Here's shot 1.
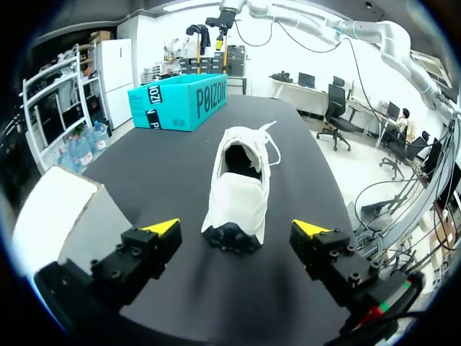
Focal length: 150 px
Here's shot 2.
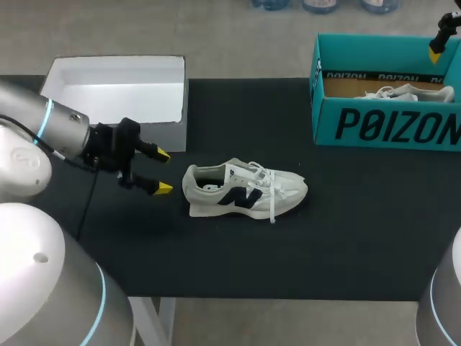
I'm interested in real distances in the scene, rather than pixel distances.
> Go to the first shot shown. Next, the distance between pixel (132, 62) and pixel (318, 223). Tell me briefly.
About 376.9 cm apart.
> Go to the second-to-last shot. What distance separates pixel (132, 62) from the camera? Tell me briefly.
Looks like 205.9 cm.
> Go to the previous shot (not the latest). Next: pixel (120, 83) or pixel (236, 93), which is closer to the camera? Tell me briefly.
Closer: pixel (120, 83)
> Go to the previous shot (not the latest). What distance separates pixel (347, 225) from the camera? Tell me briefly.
Around 21.9 cm.
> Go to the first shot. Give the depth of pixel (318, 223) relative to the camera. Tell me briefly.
Somewhere near 22.9 cm.
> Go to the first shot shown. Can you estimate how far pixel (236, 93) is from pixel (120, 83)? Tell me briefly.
Estimated: 249.4 cm.
